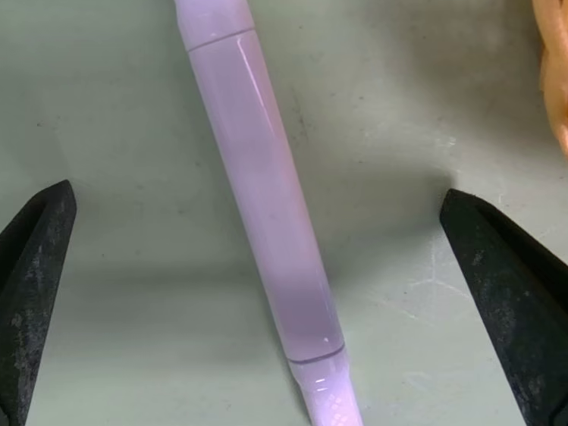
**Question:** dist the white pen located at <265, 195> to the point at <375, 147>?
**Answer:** 0.034 metres

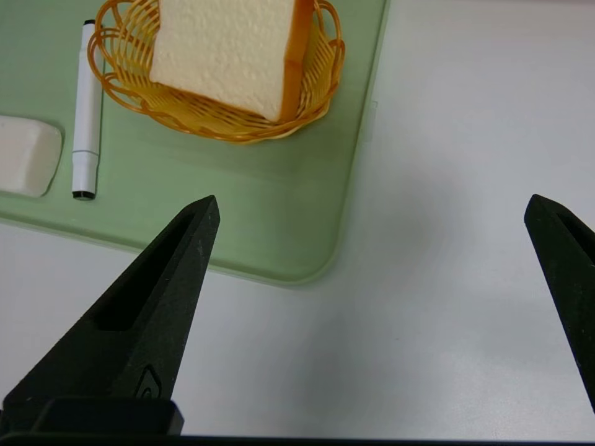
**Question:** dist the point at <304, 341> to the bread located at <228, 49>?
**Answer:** 0.196 metres

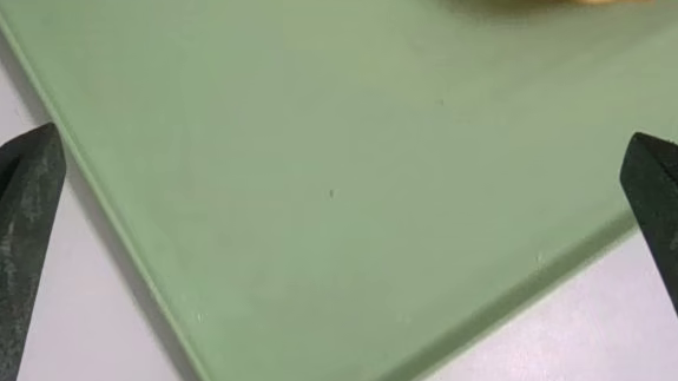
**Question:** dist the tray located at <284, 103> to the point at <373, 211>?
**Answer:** 0.062 metres

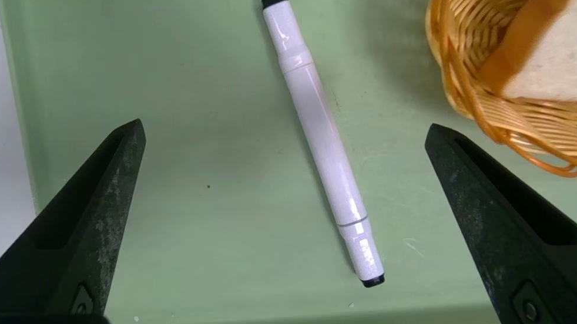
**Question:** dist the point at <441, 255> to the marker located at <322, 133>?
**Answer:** 0.097 metres

